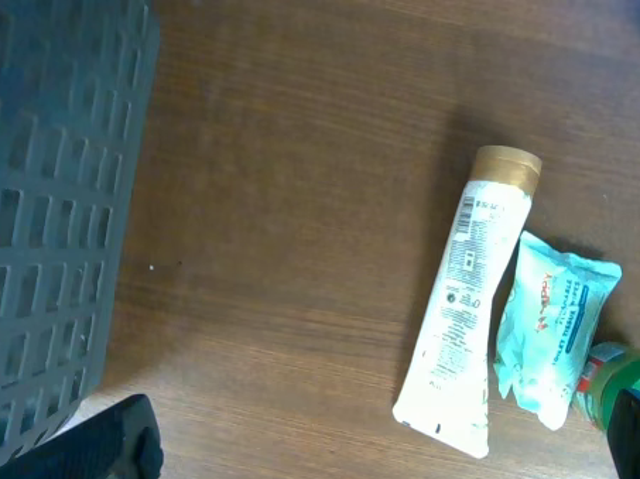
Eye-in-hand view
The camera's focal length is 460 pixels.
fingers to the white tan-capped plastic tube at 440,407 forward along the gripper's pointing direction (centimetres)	17
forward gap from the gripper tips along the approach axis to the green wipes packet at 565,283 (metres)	0.21
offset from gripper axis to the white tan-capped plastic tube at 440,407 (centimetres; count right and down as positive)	(4, 17)
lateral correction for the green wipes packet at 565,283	right
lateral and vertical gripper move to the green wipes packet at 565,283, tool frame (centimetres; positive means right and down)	(13, 9)
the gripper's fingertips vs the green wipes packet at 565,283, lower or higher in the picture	lower
